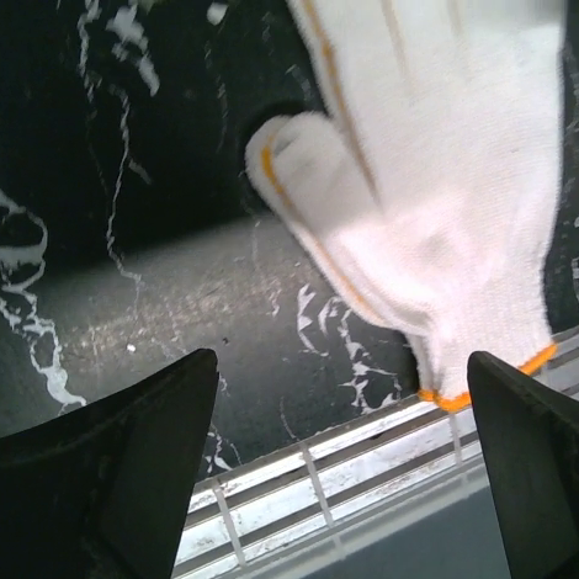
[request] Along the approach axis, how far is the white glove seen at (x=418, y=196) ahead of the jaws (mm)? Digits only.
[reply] 89
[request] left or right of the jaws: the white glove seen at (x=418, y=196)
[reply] right
